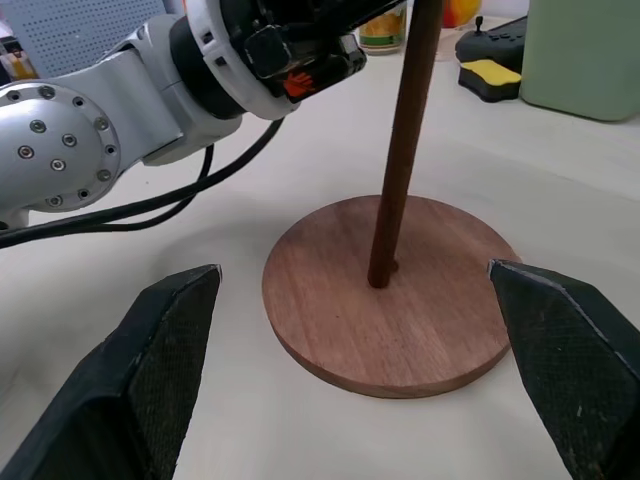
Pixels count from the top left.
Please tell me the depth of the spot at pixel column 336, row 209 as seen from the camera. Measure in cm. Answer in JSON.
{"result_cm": 25.6}

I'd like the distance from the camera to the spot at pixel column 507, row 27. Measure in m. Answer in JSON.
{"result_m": 0.429}

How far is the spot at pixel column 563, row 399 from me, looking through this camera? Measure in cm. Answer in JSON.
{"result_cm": 7.2}

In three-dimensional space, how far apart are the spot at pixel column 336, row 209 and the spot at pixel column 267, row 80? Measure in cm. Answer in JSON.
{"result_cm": 11.6}

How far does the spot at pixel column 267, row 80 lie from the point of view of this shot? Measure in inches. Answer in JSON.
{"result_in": 6.0}

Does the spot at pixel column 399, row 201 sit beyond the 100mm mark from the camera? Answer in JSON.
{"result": true}

